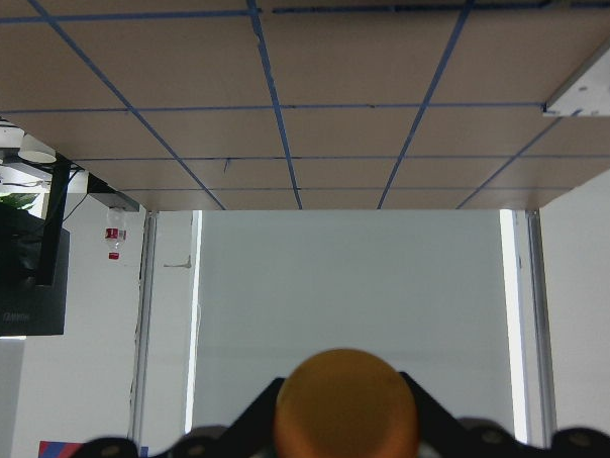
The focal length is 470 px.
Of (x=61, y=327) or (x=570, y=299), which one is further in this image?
(x=570, y=299)

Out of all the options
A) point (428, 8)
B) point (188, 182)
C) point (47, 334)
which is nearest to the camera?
point (428, 8)

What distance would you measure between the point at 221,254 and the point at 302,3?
7.400ft

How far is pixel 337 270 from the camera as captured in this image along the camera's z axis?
2612 millimetres

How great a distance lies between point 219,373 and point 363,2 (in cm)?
235.6

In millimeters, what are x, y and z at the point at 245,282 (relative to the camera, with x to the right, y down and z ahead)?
(-333, 302, 2640)

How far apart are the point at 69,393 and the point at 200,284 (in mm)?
911

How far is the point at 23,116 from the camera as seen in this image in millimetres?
797

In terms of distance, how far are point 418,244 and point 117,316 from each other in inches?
68.09

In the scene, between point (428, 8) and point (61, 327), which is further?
point (61, 327)

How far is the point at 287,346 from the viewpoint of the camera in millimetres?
2559

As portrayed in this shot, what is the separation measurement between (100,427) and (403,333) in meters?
1.701

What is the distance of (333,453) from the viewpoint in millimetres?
117

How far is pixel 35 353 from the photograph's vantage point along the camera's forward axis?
2608 millimetres

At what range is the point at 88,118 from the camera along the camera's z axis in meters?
0.807

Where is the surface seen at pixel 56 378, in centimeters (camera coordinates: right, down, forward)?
(-136.8, 82.2, 257.6)

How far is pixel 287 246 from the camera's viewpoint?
2.657 metres

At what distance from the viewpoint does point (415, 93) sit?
714mm

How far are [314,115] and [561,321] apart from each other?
2.341m

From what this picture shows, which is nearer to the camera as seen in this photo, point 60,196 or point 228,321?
point 60,196

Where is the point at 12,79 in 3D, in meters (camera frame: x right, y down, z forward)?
(-0.423, -0.216, 0.672)

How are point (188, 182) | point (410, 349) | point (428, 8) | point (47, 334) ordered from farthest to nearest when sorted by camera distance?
1. point (410, 349)
2. point (47, 334)
3. point (188, 182)
4. point (428, 8)

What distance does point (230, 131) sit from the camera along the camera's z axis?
862mm
